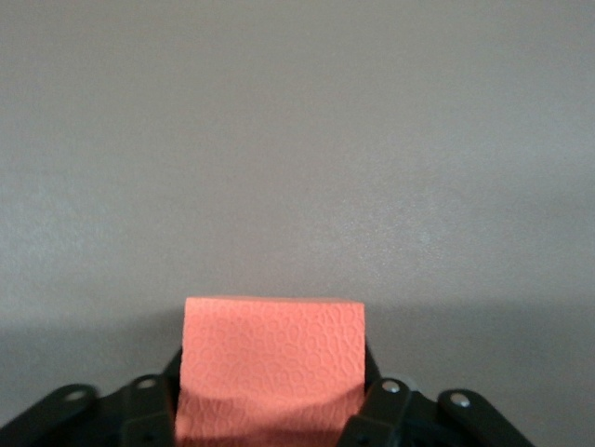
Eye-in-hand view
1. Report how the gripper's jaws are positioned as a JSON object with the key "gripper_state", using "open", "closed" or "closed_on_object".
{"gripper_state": "closed_on_object"}
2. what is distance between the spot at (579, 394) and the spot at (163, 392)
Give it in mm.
Estimated: 199 millimeters.
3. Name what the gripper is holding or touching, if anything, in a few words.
An orange-pink textured block
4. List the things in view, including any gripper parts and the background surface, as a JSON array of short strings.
["orange-pink textured block", "black gripper fingers", "plain grey surface"]
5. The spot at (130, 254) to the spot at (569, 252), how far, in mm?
It's about 227 millimeters.
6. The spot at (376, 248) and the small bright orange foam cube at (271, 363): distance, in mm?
Roughly 88 millimeters.
